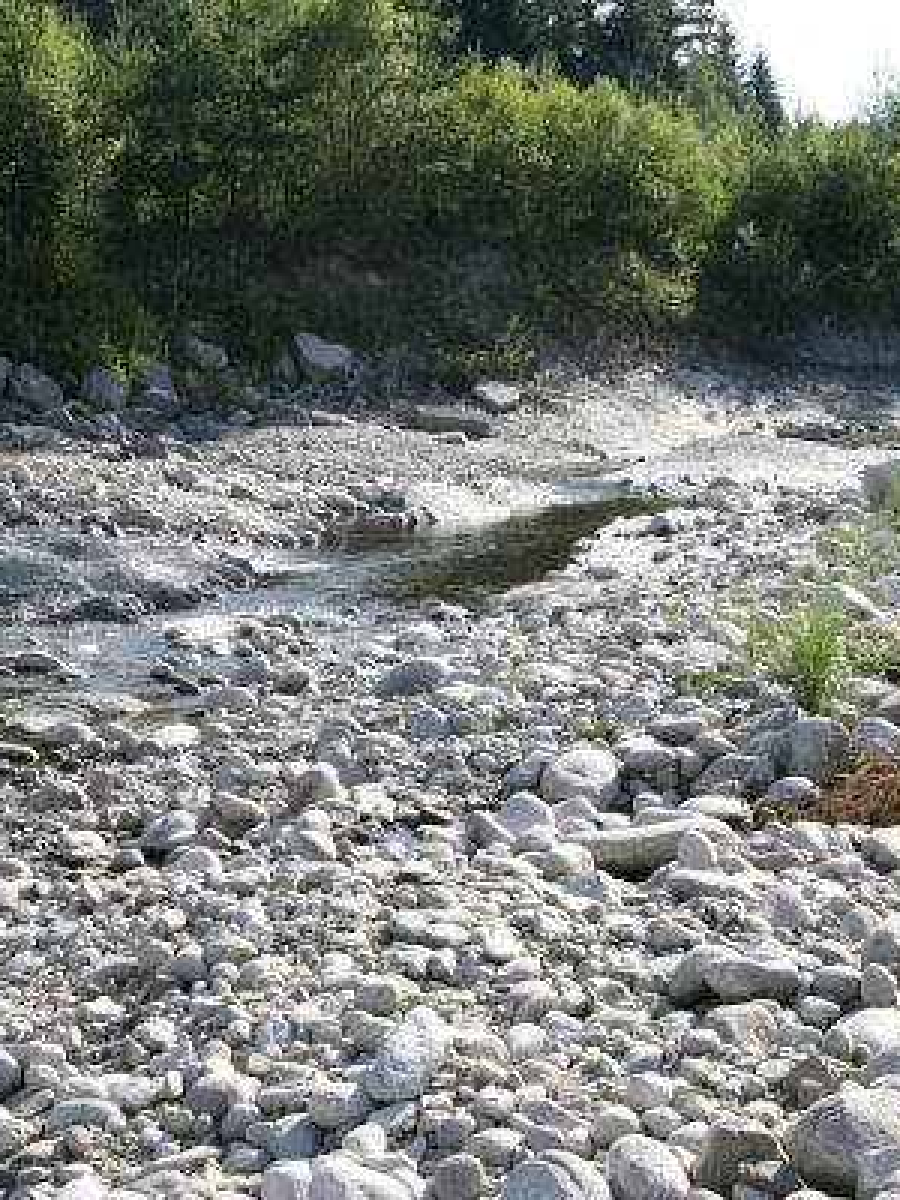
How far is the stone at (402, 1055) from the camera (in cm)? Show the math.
Opposite edges: (432, 1009), (378, 1101)
Physical size ≈ 31.6 cm
Size in pixels = √((432 - 378)² + (1101 - 1009)²) = 107 px
Focal length ≈ 1780 px
Depth = focal length · physical size / size in pixels = 1780 · 31.6 / 107 = 525.7 cm
